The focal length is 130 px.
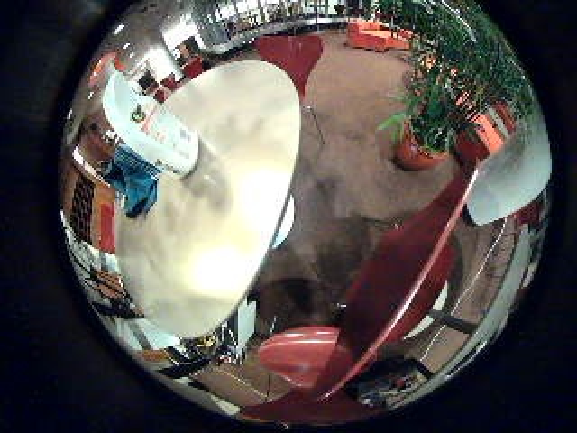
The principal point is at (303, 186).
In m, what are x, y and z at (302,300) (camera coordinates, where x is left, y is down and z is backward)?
(0.022, 0.792, -0.719)

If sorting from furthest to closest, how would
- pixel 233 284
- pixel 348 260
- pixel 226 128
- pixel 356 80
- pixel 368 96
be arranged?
pixel 356 80 → pixel 368 96 → pixel 348 260 → pixel 226 128 → pixel 233 284

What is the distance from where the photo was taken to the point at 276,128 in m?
0.209

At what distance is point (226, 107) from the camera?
0.860 ft

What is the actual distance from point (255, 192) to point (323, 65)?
272.6 cm

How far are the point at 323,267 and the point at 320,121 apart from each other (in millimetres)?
1295

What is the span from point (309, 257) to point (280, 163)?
2.787 ft

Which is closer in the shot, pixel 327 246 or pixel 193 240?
pixel 193 240

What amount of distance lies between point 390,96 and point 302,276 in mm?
2261

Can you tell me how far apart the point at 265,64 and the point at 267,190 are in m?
0.424

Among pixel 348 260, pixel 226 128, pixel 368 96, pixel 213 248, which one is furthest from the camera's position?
pixel 368 96

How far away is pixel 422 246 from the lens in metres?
0.167

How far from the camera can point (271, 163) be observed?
18.4 centimetres

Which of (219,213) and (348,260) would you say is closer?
(219,213)

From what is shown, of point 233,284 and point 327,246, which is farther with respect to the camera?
point 327,246

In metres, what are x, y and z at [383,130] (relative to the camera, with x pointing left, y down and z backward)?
(-0.794, -0.514, -1.224)

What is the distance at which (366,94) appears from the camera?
1.504 meters

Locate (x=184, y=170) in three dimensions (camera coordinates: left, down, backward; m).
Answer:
(0.206, -0.018, -0.184)

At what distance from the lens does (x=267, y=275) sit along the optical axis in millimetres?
806

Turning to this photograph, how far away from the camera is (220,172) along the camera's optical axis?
192 mm

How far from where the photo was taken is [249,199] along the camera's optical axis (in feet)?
0.550

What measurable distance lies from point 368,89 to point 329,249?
2.014m

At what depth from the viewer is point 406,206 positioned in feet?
2.959
